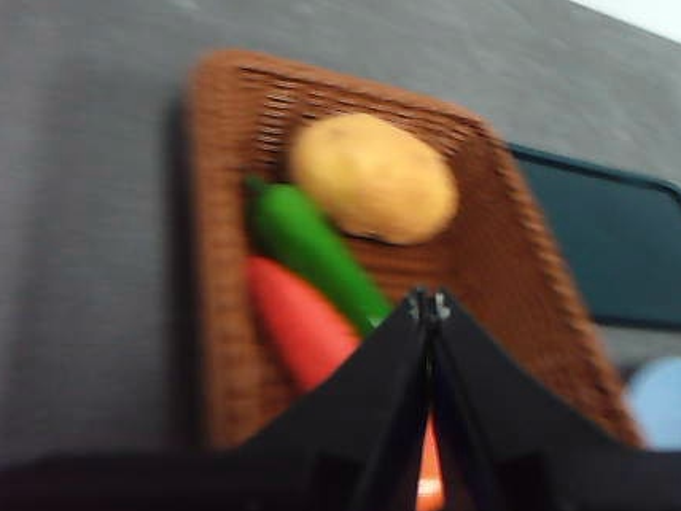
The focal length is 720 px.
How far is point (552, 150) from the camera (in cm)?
60.6
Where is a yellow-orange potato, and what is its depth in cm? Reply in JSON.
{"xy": [373, 179], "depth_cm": 36.5}
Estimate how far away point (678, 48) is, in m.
0.994
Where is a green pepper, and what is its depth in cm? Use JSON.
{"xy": [315, 245], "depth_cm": 34.3}
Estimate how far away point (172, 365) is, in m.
0.305
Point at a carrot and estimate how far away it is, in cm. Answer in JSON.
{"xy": [299, 323], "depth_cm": 31.3}
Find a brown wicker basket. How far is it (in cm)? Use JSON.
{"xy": [218, 261], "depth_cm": 27.8}
